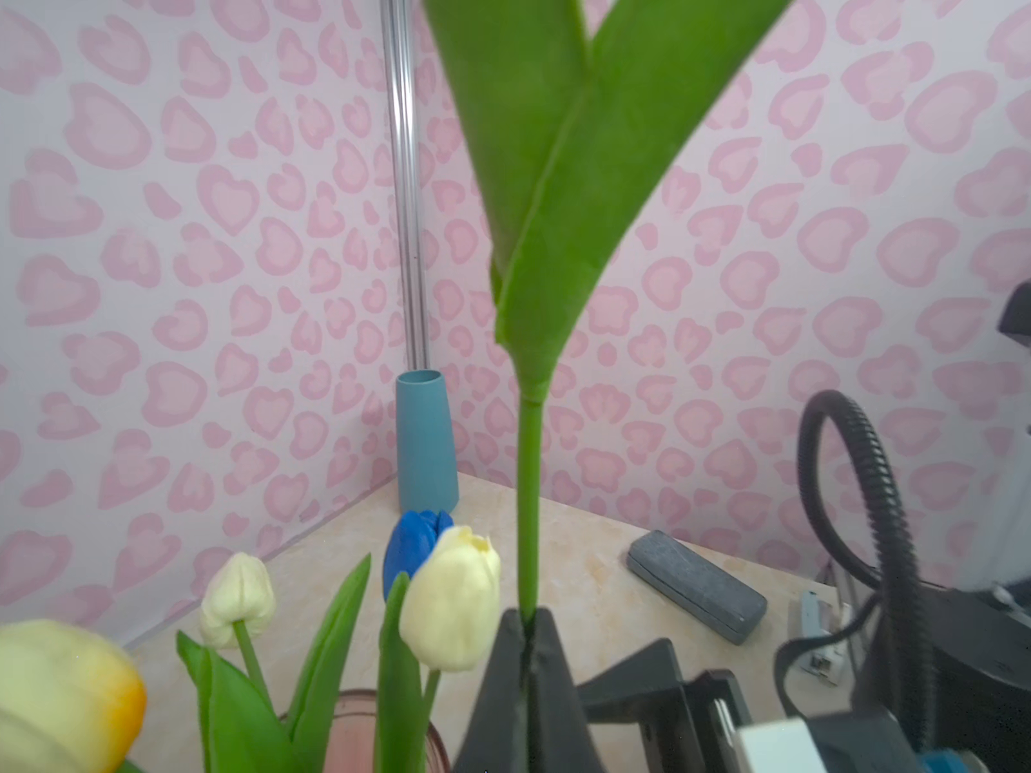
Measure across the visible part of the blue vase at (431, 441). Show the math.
True size ≈ 8.5 cm
Edge pixels: (397, 443), (453, 440)
Apparent size = √((453 − 397)² + (443 − 440)²) = 56 px
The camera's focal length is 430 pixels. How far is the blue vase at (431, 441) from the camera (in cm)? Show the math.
Distance from the camera = focal length × true size ÷ apparent size = 430 × 8.5 ÷ 56 = 65.3 cm
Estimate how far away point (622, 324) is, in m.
0.691
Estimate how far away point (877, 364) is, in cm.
54.9
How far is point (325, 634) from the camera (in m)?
0.202
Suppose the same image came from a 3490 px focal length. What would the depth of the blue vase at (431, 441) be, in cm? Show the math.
Distance from the camera = focal length × true size ÷ apparent size = 3490 × 8.5 ÷ 56 = 529.7 cm
